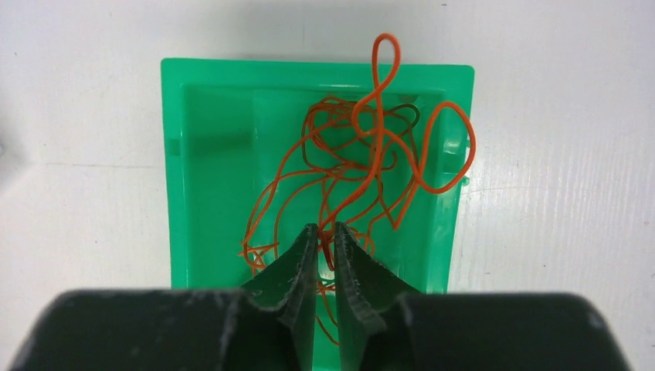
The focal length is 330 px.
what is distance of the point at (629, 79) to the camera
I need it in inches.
About 7.2 in

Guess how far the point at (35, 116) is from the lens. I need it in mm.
About 232 mm

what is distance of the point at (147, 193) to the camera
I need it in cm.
About 23.2 cm

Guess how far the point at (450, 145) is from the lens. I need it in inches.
About 4.9 in

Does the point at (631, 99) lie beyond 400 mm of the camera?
Nope

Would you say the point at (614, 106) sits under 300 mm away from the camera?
Yep

